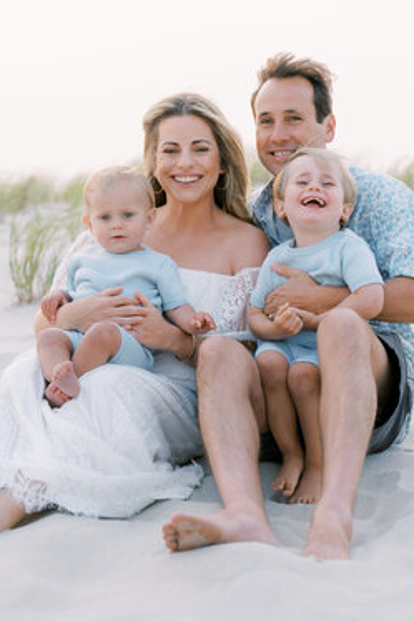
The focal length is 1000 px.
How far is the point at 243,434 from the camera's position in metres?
3.19

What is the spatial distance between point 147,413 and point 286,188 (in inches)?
37.1

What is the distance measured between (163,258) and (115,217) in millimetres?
241

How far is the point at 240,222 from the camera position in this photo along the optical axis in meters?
4.14

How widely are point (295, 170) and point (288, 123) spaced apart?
647mm

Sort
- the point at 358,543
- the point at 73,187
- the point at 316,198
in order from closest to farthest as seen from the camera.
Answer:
the point at 358,543 < the point at 316,198 < the point at 73,187

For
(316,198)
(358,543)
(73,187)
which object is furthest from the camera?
(73,187)

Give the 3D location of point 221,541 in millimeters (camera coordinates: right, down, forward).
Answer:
(40, 625, 2771)

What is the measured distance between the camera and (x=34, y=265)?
7.32m

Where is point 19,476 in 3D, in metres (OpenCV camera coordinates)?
(-0.59, 0.52, 3.16)

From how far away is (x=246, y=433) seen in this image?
3.20 m

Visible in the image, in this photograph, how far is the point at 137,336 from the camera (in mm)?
3570

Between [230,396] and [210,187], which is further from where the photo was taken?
[210,187]

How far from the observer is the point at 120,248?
378 cm

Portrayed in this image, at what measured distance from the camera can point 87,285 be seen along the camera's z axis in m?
3.80

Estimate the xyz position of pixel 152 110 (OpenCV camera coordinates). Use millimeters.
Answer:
(-226, -826, 4095)

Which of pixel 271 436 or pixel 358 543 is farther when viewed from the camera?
pixel 271 436

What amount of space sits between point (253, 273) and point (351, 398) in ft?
2.89

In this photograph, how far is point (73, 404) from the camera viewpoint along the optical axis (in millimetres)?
3330

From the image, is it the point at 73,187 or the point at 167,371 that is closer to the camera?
the point at 167,371

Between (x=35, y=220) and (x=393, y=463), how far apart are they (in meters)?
4.89

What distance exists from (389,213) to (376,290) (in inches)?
16.1

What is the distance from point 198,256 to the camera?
398 centimetres
